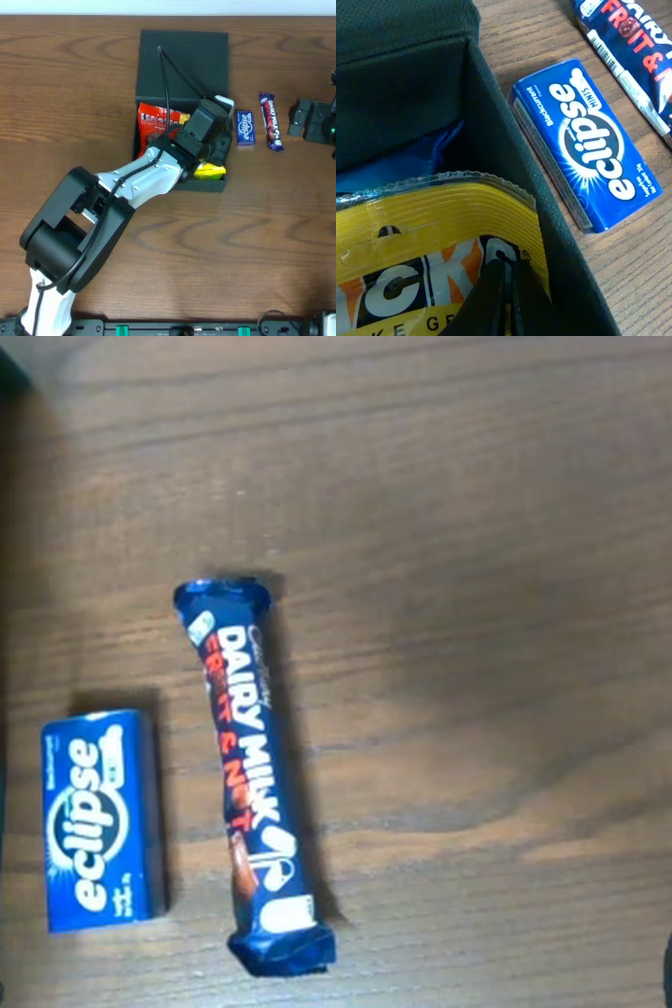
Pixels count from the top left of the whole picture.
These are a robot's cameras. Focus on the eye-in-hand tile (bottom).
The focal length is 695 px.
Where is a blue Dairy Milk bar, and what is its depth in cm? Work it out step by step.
Position in the image: (248, 772)
Edges: (223, 579), (287, 975)
Size in pixels = sqrt((287 - 223)^2 + (975 - 579)^2) = 401 px
Actual size: about 14.5 cm
Distance from the camera = focal length * actual size / size in pixels = 695 * 14.5 / 401 = 25.1 cm
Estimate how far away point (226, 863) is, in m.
0.262
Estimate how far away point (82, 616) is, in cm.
29.7
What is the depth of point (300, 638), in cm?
27.7
